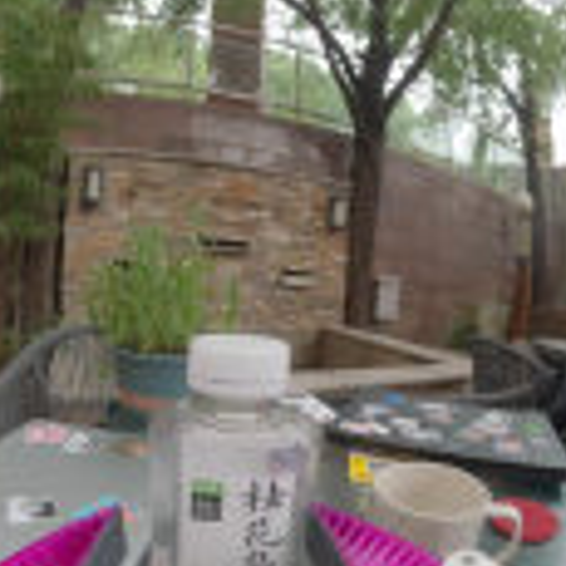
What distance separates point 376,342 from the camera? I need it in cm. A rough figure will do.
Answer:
317 centimetres
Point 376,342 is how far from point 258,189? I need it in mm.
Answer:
1531 millimetres
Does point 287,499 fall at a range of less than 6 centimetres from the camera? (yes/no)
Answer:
No
